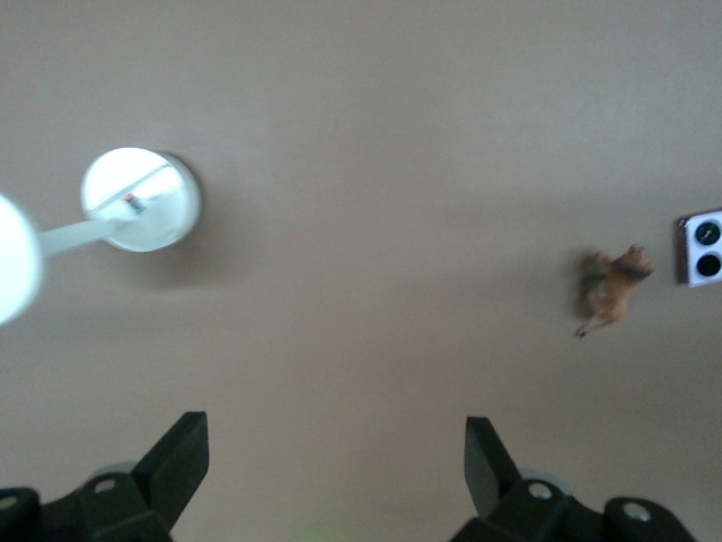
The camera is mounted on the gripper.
Q1. Camera-to-surface at x=689, y=168 range? Use a full sentence.
A1. The surface at x=689, y=168 has a depth from the camera of 0.518 m.

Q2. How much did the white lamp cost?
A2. Can't tell from the photo.

Q3. Let me know the depth of the lion statue at x=615, y=285. Use a full sentence.
A3. From the viewpoint of this photo, the lion statue at x=615, y=285 is 0.502 m away.

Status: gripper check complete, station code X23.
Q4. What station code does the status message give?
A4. The station code is X23.

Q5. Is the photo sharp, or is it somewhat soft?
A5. The photo looks somewhat soft and slightly blurred.

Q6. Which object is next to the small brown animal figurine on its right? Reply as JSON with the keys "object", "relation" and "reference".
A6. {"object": "device with two round black lenses", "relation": "next to", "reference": "small brown animal figurine"}

